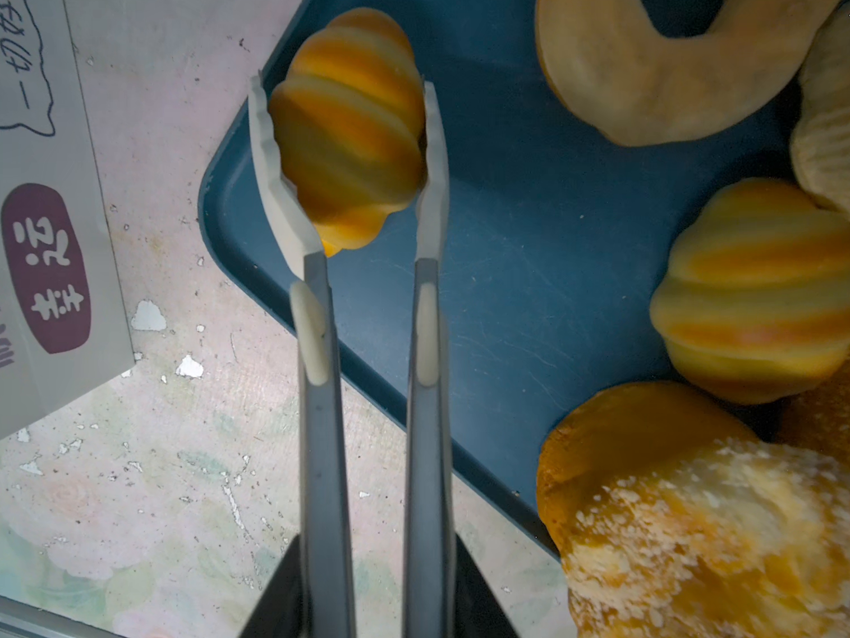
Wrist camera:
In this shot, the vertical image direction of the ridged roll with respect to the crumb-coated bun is up.
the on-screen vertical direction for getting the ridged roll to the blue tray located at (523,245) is down
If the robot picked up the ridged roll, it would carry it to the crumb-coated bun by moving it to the right in the frame.
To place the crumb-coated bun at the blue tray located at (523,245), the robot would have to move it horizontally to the left in the image.
